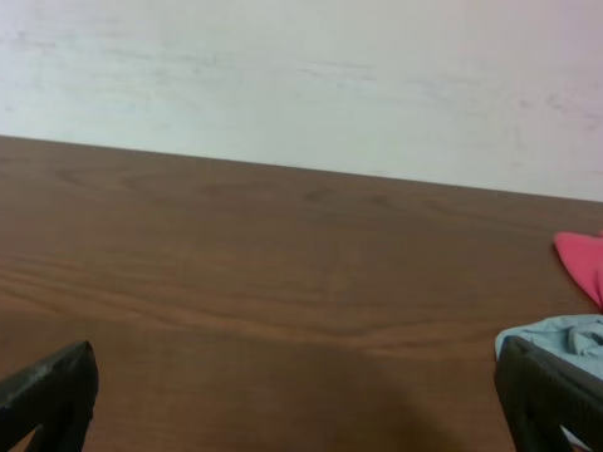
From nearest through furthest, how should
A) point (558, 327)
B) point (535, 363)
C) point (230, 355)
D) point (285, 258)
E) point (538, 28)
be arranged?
point (535, 363) < point (230, 355) < point (558, 327) < point (285, 258) < point (538, 28)

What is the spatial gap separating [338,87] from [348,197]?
14.9 cm

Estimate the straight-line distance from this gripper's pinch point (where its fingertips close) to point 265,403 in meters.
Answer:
0.199

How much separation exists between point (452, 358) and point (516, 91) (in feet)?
1.294

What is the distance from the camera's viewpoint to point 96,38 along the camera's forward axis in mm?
532

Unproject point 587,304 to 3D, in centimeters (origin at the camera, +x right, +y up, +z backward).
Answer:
(27.9, -7.7, -40.1)

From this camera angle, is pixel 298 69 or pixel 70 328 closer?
pixel 70 328

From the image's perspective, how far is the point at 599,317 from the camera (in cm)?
32.6

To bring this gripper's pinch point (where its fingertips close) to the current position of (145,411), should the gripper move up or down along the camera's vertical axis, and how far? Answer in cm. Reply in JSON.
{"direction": "down", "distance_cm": 8.5}

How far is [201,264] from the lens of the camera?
393 millimetres

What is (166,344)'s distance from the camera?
0.307 meters

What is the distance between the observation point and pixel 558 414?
0.076m

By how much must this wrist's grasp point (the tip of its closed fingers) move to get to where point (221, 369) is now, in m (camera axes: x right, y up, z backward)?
(-0.055, -0.069, -0.198)

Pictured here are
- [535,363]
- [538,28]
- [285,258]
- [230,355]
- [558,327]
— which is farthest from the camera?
[538,28]

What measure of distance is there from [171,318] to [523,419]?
0.289 meters

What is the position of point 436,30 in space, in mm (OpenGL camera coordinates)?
(169, 245, -510)

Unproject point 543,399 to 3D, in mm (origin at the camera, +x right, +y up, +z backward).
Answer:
(47, -34, -79)

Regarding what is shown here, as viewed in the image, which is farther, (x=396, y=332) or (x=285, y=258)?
(x=285, y=258)

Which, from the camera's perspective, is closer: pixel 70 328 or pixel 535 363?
pixel 535 363

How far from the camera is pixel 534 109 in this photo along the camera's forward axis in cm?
55.3

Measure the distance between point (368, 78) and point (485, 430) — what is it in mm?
428

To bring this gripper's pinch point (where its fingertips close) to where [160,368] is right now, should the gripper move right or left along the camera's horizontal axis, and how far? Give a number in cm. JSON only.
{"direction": "left", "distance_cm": 9.9}

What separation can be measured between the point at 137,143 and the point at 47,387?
0.584 meters

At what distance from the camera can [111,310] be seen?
0.329m

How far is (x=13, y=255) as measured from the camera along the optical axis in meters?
0.375

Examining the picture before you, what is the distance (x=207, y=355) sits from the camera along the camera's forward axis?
302mm

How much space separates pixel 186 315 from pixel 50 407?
264 millimetres
